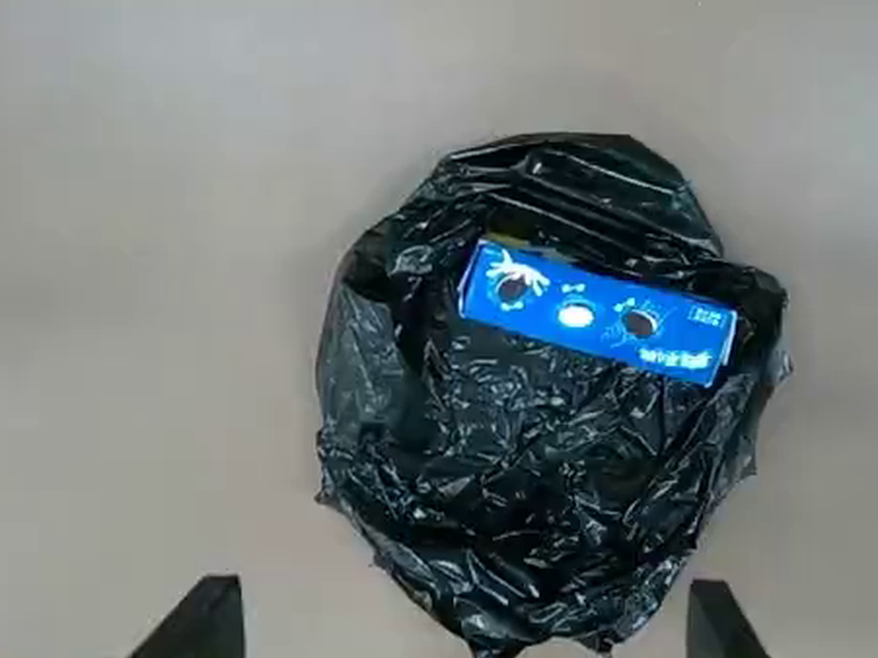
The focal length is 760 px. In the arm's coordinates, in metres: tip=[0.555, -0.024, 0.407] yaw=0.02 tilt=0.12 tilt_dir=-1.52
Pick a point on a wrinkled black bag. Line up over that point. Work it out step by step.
Wrinkled black bag: pixel (534, 485)
Spot straight below the gripper: (503, 296)
Gap right in the image: about 0.021 m
Gap up in the image: about -0.159 m
Image right, in the arm's axes = (cos(yaw), sin(yaw)) = (cos(0.02), sin(0.02)) = (1.000, 0.020)
Image up, in the arm's axes = (-sin(yaw), cos(yaw)) = (-0.020, 1.000)
Move = gap right * image right + gap up * image up = 0.021 * (1.000, 0.020) + (-0.159) * (-0.020, 1.000) = (0.024, -0.159) m
Goal = tip + move = (0.555, -0.024) + (0.024, -0.159) = (0.579, -0.183) m
Length of the move = sqrt(0.024^2 + (-0.159)^2) = 0.161 m
Lined up before the move (within 0.02 m)? 0.161 >= 0.02, so no
